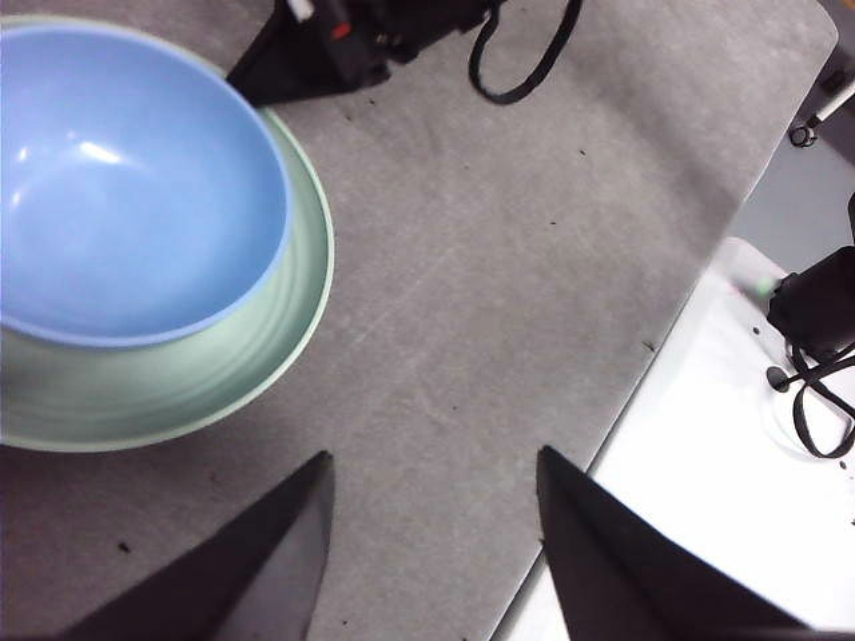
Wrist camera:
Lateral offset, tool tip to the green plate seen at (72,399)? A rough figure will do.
Best guess: 6 inches left.
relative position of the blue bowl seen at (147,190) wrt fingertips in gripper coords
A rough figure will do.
6 inches left, 1 inch up and 8 inches forward in the gripper frame.
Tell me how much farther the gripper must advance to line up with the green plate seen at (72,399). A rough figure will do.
5 inches ahead.
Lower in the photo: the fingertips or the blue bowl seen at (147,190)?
In the photo, the fingertips appear lower than the blue bowl seen at (147,190).
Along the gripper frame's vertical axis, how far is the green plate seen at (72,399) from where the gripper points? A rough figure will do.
In the tool frame, the vertical correction needed to align with the green plate seen at (72,399) is 2 inches down.
